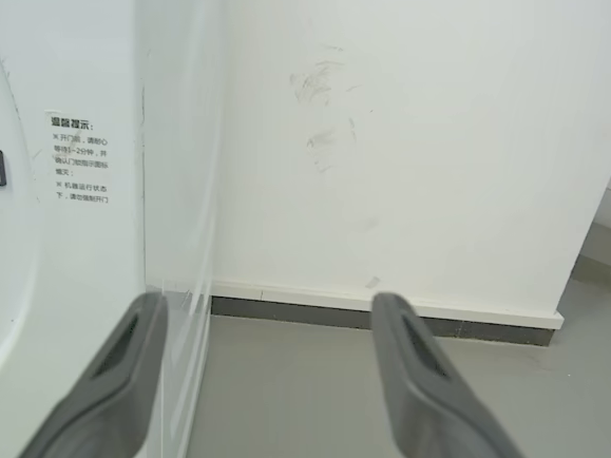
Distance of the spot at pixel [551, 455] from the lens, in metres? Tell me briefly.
Seen from the camera, the spot at pixel [551, 455] lies at a depth of 0.799 metres.

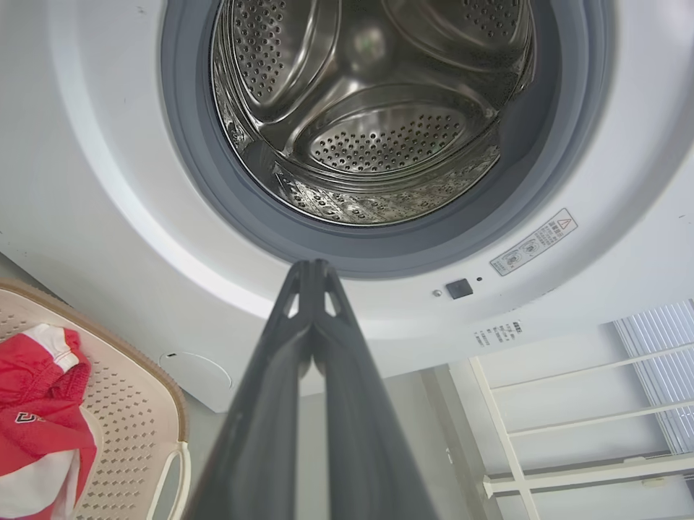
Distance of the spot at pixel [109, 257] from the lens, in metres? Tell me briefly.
Seen from the camera, the spot at pixel [109, 257] lies at a depth of 0.376 metres.

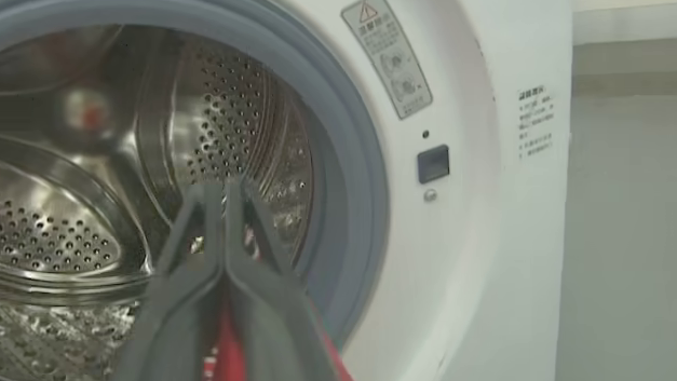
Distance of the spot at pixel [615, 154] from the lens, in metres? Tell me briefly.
Seen from the camera, the spot at pixel [615, 154] lies at a depth of 1.278 metres.

